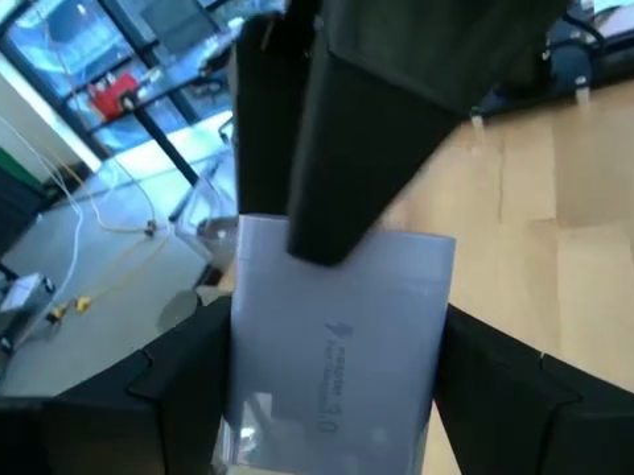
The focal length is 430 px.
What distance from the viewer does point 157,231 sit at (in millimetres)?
2933

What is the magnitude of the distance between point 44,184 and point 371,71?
5508mm

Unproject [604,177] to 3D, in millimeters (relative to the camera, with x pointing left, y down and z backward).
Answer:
(-253, -53, -395)

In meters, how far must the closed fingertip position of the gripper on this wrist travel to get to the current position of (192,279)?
2.296

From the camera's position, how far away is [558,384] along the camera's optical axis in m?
0.065

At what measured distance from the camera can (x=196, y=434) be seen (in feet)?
0.245

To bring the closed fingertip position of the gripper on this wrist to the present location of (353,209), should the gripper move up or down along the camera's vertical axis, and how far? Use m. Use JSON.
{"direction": "up", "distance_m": 0.026}

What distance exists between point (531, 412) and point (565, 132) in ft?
1.551

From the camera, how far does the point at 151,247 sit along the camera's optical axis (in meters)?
2.809

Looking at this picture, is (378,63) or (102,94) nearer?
(378,63)

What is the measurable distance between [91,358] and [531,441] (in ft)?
8.296

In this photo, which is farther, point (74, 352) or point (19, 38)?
point (19, 38)

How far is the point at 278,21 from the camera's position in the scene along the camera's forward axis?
0.154m

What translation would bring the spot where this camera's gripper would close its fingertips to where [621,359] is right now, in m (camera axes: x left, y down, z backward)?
(-0.192, 0.058, -0.176)

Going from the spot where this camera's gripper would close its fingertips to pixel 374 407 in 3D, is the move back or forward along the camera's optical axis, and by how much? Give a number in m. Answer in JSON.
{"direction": "back", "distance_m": 0.019}

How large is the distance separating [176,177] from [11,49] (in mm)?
2290

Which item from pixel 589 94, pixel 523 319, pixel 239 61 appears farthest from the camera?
pixel 589 94

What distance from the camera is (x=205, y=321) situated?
88mm

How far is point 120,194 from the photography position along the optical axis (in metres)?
3.899

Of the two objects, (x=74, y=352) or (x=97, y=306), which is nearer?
(x=74, y=352)

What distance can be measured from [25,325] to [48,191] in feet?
7.556

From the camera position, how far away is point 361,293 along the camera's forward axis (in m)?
0.090

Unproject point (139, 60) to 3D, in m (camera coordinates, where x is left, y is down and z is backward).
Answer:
(1.558, -1.556, -3.630)

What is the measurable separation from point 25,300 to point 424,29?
3.529 metres

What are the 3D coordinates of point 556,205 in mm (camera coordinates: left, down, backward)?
(-214, -29, -398)

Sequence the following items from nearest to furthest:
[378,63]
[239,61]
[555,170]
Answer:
[378,63]
[239,61]
[555,170]

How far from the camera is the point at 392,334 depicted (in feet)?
0.295
